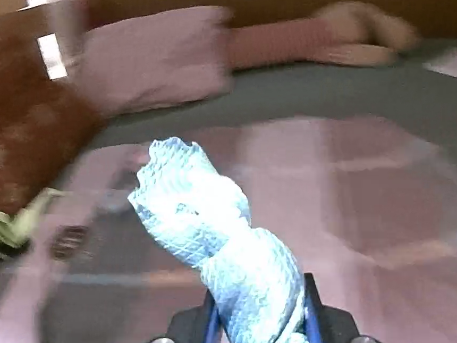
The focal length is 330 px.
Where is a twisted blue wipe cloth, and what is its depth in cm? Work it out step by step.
Position in the image: (193, 210)
Opposite edges: (220, 318), (296, 264)
Span in pixels = √((296 − 220)² + (318 − 264)²) = 93 px
True span ≈ 3.1 cm
Depth = focal length × true span / span in pixels = 330 × 3.1 / 93 = 11.0 cm
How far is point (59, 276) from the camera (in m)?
0.417
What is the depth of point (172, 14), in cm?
99.2
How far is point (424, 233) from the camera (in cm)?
38.8
